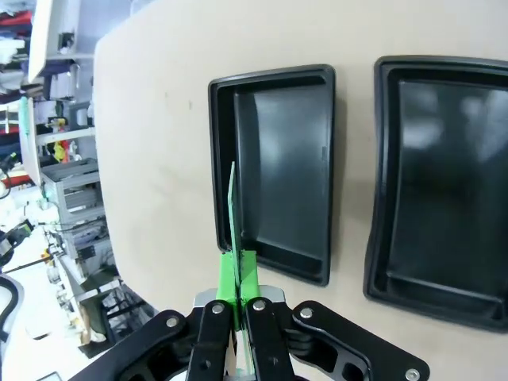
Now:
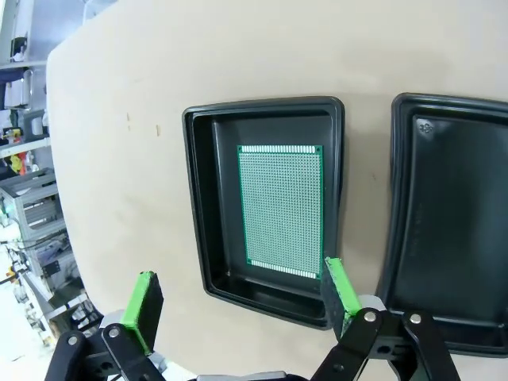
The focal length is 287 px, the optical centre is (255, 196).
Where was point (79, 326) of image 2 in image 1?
[109, 312]
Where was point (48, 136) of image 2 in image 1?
[92, 126]
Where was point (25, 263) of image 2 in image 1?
[60, 245]
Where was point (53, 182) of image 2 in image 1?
[95, 170]
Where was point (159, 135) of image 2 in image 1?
[190, 109]
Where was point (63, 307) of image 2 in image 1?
[95, 291]
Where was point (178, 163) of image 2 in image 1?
[204, 133]
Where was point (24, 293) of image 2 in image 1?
[57, 274]
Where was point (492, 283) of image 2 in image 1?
[488, 249]
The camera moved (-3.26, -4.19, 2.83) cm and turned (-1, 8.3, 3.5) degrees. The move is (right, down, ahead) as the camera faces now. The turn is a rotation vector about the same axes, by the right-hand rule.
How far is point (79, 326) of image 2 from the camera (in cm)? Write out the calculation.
Same point in image 1: (109, 312)
Lens distortion: too large to triangulate
Depth: about 222.7 cm
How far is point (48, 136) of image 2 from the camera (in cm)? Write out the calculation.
Same point in image 1: (92, 126)
Lens distortion: too large to triangulate
Depth: about 206.4 cm
